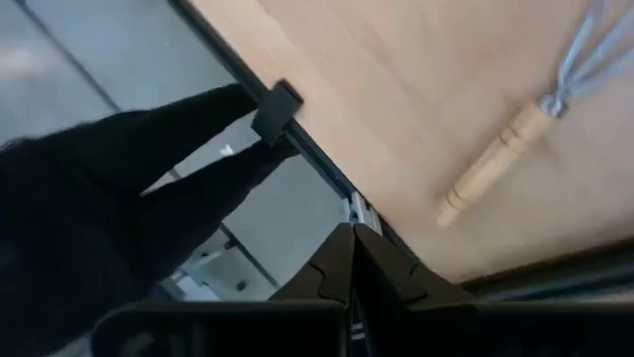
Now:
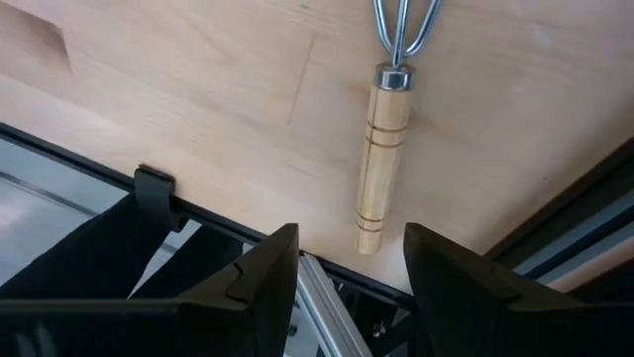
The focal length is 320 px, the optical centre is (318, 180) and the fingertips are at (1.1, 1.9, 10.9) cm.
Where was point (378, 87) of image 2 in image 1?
[538, 106]
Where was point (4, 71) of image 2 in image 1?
out of view
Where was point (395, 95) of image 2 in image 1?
[546, 117]
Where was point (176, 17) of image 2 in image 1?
out of view
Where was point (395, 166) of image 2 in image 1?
[508, 167]
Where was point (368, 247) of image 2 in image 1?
[447, 219]
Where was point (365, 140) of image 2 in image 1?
[497, 139]
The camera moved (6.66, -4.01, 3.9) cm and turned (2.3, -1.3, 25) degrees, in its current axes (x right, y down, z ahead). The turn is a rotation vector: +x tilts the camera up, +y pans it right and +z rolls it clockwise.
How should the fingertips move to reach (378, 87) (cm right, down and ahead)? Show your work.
In image 1: (538, 106)
Lens distortion: small
Corrected for the turn = (538, 106) rotated by (-2.3, 1.3, -25) degrees = (496, 31)
Disparity in x = 496 − 378 = 118 px
Pixels from centre = 496 − 318 = 178 px
Depth = (focal length × move right − pixels from centre × move ahead) ÷ disparity = (320 × 6.66 − 178 × 3.9) ÷ 118 = (2131.2 − 694.2) ÷ 118 = 1437 ÷ 118 = 12.2 cm
Right of the camera = (x − centre x) × depth ÷ focal length = (378 − 318) × 12.2 ÷ 320 = 2.3 cm
Down from the camera = (y − centre y) × depth ÷ focal length = (87 − 180) × 12.2 ÷ 320 = -3.5 cm
Offset = (right, down, depth) − fingertips = (2.3, -3.5, 12.2) − (1.1, 1.9, 10.9) = (1.2, -5.4, 1.3) cm
Between the fingers? no
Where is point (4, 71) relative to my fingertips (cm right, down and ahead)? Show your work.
In image 1: out of view, so can't triangulate
Estimated depth ≈ 18.7 cm
Right of the camera ≈ -18.6 cm
Down from the camera ≈ -6.4 cm
Offset = (right, down, depth) − fingertips = (-18.6, -6.4, 18.7) − (1.1, 1.9, 10.9) = (-19.7, -8.3, 7.8) cm
Between the fingers? no
